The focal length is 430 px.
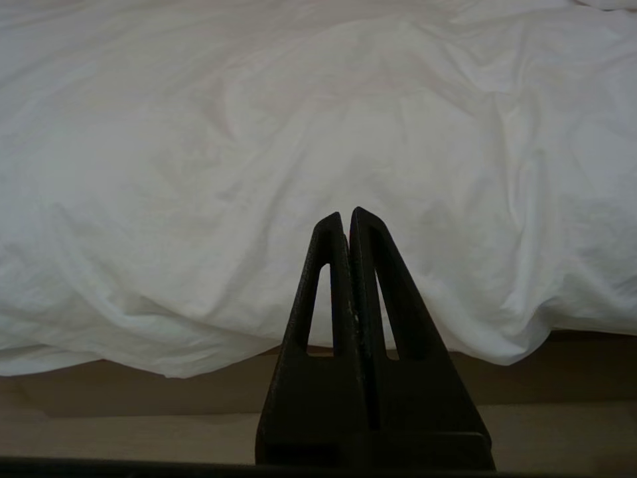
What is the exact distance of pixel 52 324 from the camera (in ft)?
1.524

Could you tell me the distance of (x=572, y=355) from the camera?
0.715m

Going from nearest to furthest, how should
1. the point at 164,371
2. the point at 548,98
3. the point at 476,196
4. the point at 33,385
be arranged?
the point at 476,196 < the point at 548,98 < the point at 164,371 < the point at 33,385

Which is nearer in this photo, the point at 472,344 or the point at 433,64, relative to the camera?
the point at 472,344

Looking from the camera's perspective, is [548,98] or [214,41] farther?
[214,41]

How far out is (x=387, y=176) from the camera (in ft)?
1.352

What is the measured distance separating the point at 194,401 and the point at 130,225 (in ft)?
1.769

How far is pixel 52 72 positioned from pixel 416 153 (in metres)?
0.547

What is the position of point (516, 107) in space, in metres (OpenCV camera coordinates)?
(0.207, -0.137, 0.454)

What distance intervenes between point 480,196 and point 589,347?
0.466m

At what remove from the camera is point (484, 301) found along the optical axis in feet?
1.385

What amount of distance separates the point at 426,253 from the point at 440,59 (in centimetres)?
26.5

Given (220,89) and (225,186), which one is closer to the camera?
(225,186)

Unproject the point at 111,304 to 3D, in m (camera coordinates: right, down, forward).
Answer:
(-0.211, 0.066, 0.431)

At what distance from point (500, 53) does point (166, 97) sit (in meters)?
0.406

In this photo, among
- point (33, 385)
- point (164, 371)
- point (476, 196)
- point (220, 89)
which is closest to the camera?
point (476, 196)

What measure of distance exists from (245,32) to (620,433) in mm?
948

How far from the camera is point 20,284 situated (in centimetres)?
43.5

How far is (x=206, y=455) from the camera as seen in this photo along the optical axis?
796mm

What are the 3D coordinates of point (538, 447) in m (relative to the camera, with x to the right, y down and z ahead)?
(0.392, 0.371, 0.764)

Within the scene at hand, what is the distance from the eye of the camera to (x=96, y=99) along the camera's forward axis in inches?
20.78

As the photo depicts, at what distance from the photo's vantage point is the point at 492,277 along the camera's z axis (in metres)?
0.415

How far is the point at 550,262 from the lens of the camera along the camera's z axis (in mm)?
404
